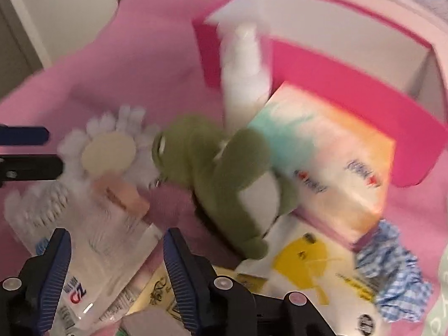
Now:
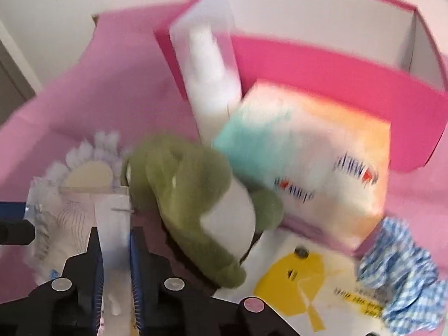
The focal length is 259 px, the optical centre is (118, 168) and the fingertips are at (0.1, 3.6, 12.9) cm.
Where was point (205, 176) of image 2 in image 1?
[249, 156]
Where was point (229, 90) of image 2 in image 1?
[261, 86]
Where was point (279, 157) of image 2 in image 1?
[300, 152]
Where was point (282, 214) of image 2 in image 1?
[297, 202]
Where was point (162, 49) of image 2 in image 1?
[198, 38]
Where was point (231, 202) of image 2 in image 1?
[263, 183]
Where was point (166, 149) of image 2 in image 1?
[208, 129]
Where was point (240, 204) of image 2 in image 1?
[270, 186]
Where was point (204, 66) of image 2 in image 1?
[243, 61]
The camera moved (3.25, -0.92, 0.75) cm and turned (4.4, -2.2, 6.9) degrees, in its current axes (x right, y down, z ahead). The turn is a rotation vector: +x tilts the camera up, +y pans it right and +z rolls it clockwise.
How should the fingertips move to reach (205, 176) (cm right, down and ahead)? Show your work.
In image 1: (249, 156)
Lens distortion: too large to triangulate
Depth ≈ 11.0 cm
Right of the camera ≈ 3.9 cm
Down from the camera ≈ 0.4 cm
Offset = (right, down, depth) − fingertips = (3.9, 0.4, 11.0) − (0.1, 3.6, 12.9) = (3.8, -3.2, -1.9) cm
Between the fingers? no
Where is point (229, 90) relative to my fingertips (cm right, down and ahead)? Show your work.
In image 1: (261, 86)
Lens distortion: too large to triangulate
Depth ≈ 17.0 cm
Right of the camera ≈ 8.1 cm
Down from the camera ≈ -5.7 cm
Offset = (right, down, depth) − fingertips = (8.1, -5.7, 17.0) − (0.1, 3.6, 12.9) = (8.0, -9.3, 4.1) cm
Between the fingers? no
